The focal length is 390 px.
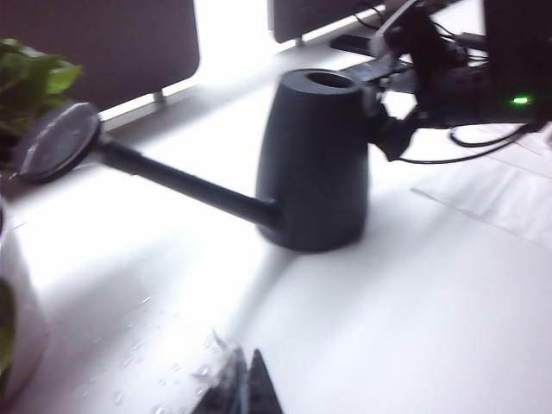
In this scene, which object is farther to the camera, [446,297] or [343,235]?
[343,235]

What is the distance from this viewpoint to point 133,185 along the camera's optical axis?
53.6 centimetres

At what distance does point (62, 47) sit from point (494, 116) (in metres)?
0.555

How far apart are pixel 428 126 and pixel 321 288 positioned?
0.207 meters

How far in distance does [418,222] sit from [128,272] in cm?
33.8

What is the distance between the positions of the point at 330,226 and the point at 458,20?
0.977m

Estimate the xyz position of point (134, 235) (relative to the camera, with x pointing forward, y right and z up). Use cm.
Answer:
(46.2, -17.6, -3.3)

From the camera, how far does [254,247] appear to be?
0.446 metres

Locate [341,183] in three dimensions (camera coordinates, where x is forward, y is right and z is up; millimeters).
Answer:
(403, 60, 26)

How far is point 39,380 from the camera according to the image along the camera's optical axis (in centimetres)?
33.1

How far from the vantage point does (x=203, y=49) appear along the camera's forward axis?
33.06 inches

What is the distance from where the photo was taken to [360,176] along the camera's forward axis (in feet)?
1.366

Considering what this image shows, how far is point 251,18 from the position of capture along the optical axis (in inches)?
34.86

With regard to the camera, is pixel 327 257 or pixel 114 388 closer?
pixel 114 388

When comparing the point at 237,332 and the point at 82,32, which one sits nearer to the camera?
the point at 237,332

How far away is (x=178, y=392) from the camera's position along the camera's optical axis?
0.323 meters

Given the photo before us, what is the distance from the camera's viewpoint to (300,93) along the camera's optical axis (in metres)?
0.358
